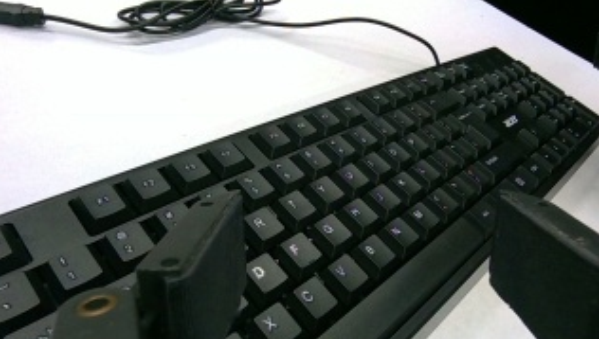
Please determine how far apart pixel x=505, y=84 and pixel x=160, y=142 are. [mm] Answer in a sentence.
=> From pixel x=505, y=84 to pixel x=160, y=142 it is 276 mm.
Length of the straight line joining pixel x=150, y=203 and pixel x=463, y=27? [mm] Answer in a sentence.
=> As the crow flies, pixel x=150, y=203 to pixel x=463, y=27 is 421 mm.
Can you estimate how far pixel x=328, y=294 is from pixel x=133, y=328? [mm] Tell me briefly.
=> Straight-line distance, pixel x=133, y=328 to pixel x=328, y=294: 106 mm.
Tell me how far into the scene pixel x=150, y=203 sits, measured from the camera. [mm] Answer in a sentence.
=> The distance between the lens and pixel x=150, y=203 is 171 mm.
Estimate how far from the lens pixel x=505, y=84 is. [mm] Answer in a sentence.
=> In this image, the depth of pixel x=505, y=84 is roughly 335 mm.
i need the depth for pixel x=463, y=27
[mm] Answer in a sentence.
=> Judging by eye, pixel x=463, y=27 is 463 mm from the camera.
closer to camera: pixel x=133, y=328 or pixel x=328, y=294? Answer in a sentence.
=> Looking at pixel x=133, y=328 and pixel x=328, y=294, the camera sits closer to pixel x=133, y=328.
